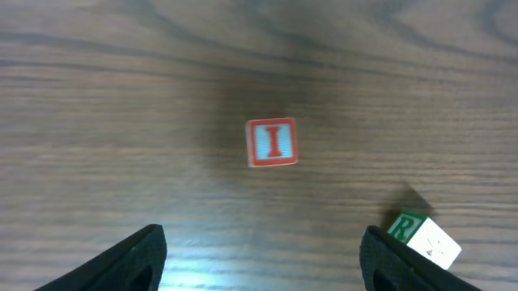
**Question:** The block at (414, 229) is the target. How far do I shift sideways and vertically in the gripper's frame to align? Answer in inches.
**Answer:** The alignment correction needed for the block at (414, 229) in the end effector's frame is 4.1 inches right and 2.2 inches down.

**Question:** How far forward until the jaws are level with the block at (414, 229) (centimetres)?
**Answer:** 6.2 centimetres along the approach axis.

